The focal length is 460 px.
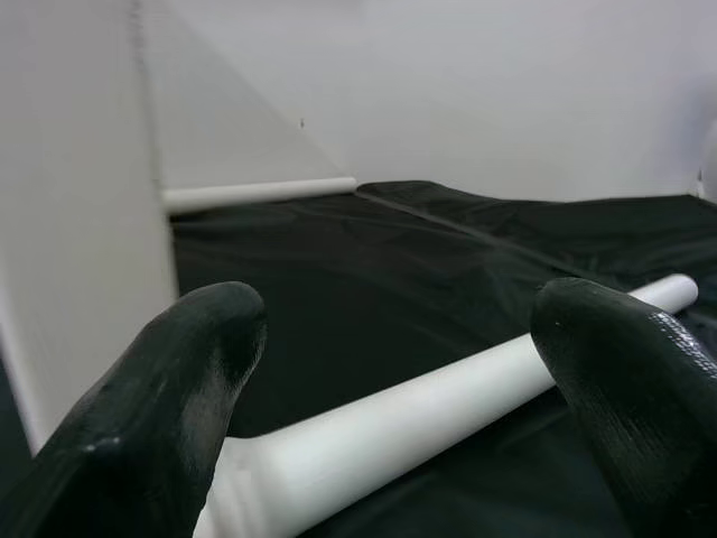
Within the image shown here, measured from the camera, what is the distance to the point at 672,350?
0.066 meters

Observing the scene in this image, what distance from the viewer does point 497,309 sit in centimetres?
32.0

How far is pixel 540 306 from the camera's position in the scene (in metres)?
0.095

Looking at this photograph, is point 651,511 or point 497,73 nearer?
point 651,511

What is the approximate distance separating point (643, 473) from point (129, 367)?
0.076 meters

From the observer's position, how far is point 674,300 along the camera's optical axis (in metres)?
0.331

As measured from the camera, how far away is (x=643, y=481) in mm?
67

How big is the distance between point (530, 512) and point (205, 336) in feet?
0.483

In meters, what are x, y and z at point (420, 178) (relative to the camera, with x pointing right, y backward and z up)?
(0.100, -0.805, 0.159)

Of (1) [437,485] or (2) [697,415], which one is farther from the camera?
(1) [437,485]

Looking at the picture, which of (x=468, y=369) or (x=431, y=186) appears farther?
(x=431, y=186)

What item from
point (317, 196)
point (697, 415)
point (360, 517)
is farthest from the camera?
point (317, 196)

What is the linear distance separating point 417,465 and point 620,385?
12.7cm

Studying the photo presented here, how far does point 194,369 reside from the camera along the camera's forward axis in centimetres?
6.6

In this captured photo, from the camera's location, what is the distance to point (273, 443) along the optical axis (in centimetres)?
15.2

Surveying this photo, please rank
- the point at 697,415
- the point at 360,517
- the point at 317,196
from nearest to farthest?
1. the point at 697,415
2. the point at 360,517
3. the point at 317,196

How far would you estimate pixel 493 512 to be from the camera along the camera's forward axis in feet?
0.537

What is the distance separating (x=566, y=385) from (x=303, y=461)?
0.313 feet

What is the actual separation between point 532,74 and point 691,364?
900 mm

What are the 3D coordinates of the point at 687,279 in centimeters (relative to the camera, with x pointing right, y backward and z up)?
(25.2, -35.3, -0.8)

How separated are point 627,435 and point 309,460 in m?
0.107

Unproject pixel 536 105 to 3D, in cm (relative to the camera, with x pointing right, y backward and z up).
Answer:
(32.7, -86.3, 31.0)

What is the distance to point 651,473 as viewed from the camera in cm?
6.6
